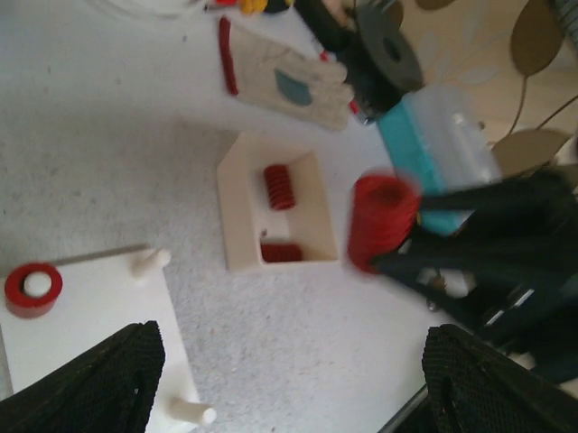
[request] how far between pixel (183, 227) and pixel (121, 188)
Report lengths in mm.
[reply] ~71 mm
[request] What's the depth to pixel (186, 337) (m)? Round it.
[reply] ~0.33 m
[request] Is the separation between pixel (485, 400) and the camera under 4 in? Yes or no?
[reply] Yes
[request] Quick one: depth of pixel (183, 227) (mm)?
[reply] ~366 mm
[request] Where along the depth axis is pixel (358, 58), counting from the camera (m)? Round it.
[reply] ~0.68 m
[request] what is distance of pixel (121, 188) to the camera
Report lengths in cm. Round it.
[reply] ~34 cm
